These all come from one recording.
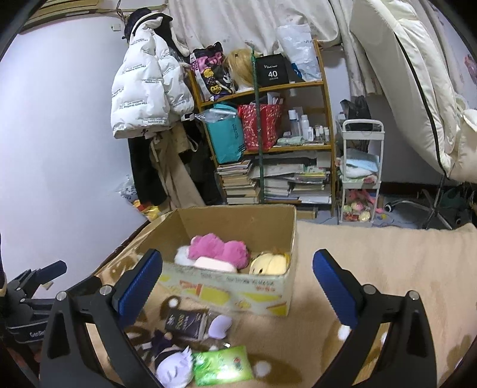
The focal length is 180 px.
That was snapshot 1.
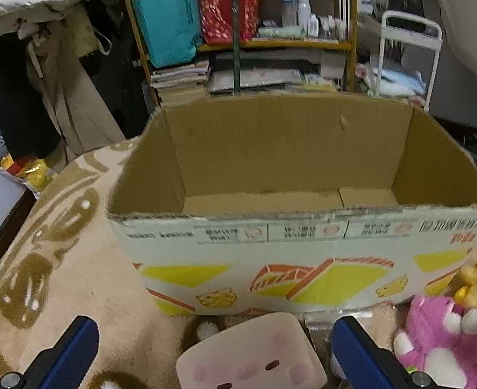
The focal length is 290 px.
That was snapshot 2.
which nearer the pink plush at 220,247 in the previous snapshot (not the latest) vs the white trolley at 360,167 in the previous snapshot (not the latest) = The pink plush
